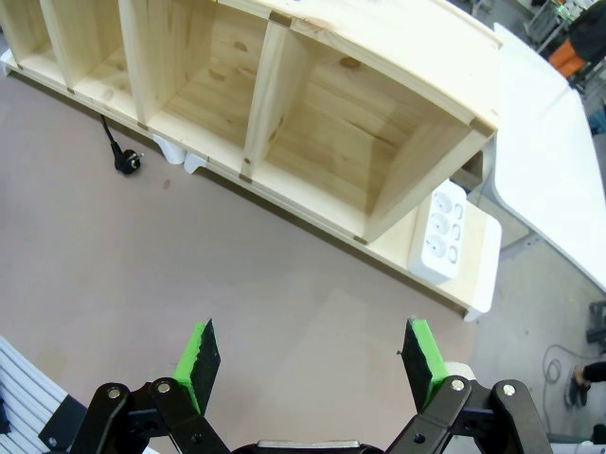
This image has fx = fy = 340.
depth to the spot at pixel (544, 371): 1624 millimeters.
depth to the spot at pixel (454, 341): 541 millimeters.
depth to the spot at pixel (472, 319): 550 millimeters.
depth to the spot at pixel (496, 370): 1559 millimeters.
